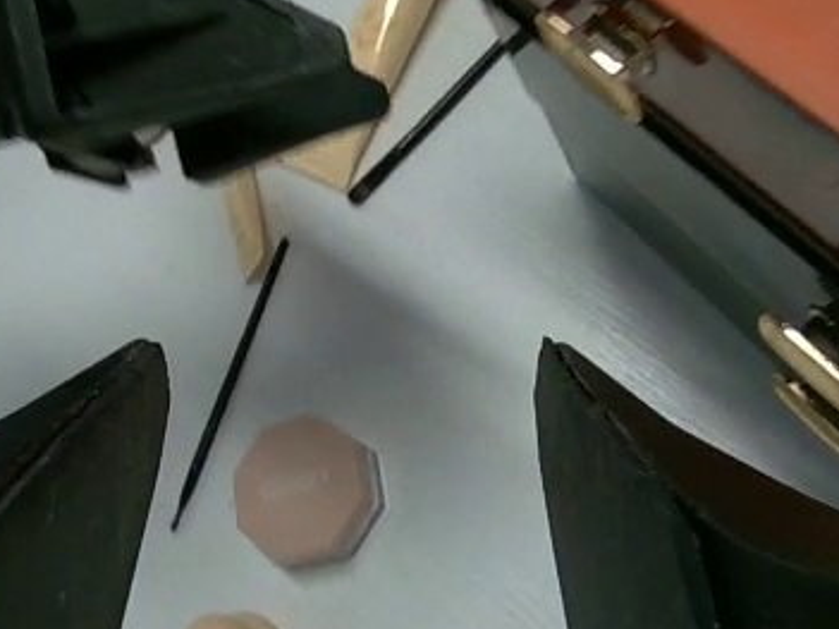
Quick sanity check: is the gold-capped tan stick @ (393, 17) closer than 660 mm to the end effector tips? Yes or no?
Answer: yes
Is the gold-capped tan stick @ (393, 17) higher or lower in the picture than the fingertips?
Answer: higher
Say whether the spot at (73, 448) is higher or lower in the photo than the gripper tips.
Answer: lower
